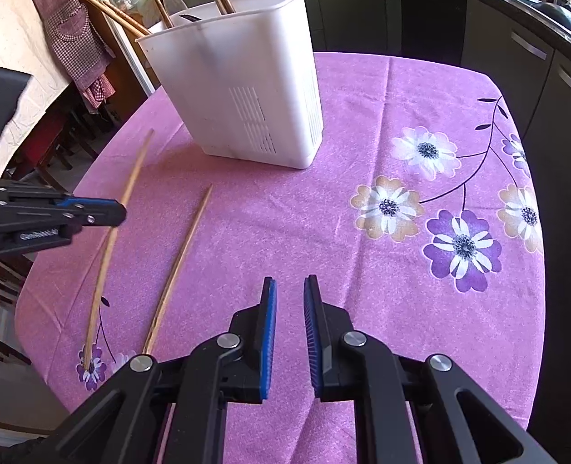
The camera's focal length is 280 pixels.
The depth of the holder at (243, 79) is 184 millimeters.
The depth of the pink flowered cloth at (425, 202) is 219 millimeters.
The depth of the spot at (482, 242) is 189 millimeters.
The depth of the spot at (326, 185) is 250 millimeters.
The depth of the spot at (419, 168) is 238 millimeters.
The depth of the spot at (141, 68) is 1018 millimeters.
